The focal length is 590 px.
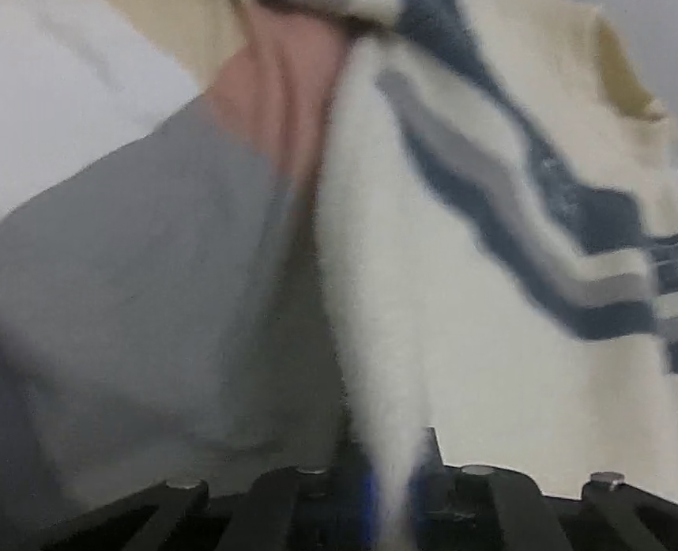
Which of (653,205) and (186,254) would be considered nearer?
(186,254)

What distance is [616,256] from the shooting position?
1.275 feet

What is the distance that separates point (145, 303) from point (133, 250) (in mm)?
21

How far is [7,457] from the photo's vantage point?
15.2cm

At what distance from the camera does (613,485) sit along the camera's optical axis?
89 mm

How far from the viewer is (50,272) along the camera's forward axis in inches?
7.22

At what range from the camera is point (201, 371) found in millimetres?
205

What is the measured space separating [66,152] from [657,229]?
496mm

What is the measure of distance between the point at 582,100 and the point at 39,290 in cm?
49.7

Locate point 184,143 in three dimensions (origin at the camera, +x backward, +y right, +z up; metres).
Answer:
(-0.238, -0.066, 0.056)

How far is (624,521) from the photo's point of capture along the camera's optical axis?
0.075 meters

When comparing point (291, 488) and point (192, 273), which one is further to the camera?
point (192, 273)

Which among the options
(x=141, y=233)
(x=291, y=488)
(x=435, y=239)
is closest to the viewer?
(x=291, y=488)

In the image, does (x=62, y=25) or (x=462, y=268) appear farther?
(x=462, y=268)

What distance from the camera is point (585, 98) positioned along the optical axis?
0.508 metres

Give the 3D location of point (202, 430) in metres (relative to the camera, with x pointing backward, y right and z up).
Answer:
(-0.197, -0.049, -0.054)

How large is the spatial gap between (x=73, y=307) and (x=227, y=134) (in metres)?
0.108

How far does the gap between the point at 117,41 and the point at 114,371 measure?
0.149 meters

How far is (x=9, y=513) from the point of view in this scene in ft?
0.479

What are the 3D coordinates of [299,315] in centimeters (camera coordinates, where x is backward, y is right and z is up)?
(-23.7, -1.6, -1.6)

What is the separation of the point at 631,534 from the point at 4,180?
0.694 ft

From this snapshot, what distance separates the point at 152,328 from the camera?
0.656ft

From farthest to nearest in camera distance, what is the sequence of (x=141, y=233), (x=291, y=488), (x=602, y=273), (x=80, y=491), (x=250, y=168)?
(x=602, y=273)
(x=250, y=168)
(x=141, y=233)
(x=80, y=491)
(x=291, y=488)
